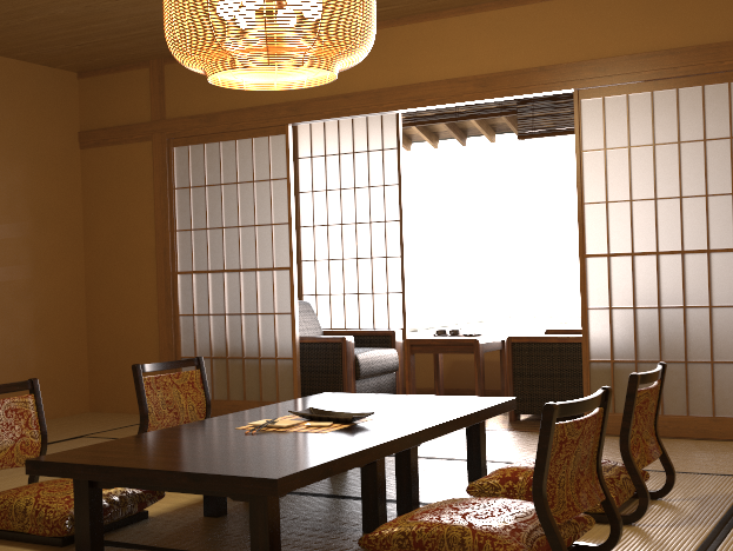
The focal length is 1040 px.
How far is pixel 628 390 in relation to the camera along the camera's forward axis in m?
3.76

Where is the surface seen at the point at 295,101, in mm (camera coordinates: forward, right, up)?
(6740, -458, 1122)

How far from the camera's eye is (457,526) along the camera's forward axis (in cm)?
318

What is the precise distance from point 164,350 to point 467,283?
25.7ft

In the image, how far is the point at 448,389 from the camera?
811 cm

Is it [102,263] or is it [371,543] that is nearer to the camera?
[371,543]

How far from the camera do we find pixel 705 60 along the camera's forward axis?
555 cm

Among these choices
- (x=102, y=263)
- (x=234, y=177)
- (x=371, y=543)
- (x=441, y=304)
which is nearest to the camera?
(x=371, y=543)

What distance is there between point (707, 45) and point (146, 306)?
4074mm

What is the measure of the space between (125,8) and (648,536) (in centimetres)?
409

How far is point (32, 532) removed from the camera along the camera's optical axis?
3701 millimetres

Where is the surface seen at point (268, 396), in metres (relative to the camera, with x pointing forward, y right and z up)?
(9.81, -0.92, -1.14)

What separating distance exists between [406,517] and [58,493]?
1.36m

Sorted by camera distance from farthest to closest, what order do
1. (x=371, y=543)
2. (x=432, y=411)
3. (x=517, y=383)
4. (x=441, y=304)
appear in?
(x=441, y=304) → (x=517, y=383) → (x=432, y=411) → (x=371, y=543)

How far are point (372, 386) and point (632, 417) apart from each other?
3701mm

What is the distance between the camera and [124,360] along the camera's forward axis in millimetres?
7468

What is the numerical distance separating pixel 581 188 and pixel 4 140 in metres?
3.84

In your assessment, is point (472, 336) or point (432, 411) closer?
point (432, 411)

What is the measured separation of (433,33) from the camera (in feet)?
20.7

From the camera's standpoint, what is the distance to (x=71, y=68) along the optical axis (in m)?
7.48

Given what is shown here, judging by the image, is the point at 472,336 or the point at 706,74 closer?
the point at 706,74

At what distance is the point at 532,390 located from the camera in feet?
21.0

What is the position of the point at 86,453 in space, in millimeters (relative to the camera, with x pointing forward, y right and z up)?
(3506, -950, -604)
